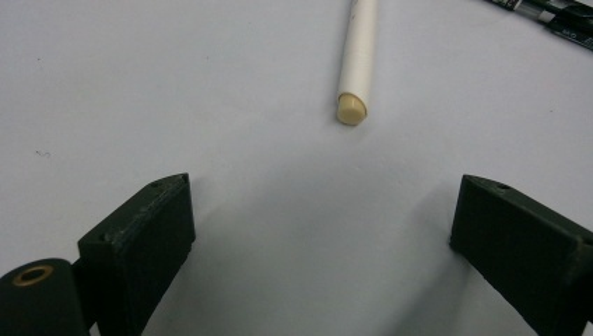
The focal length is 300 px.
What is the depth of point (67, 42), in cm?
14.4
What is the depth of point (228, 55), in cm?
14.0
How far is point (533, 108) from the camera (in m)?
0.13
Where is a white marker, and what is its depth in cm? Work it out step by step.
Pixel: (358, 46)
Endpoints: (343, 60), (372, 63)
Apparent span = √((372 − 343)² + (63 − 60)²) = 29 px
Actual span ≈ 1.2 cm
Depth = focal length × actual span ÷ apparent span = 300 × 1.2 ÷ 29 = 12.4 cm
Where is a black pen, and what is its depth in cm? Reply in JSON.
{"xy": [565, 16], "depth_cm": 14.0}
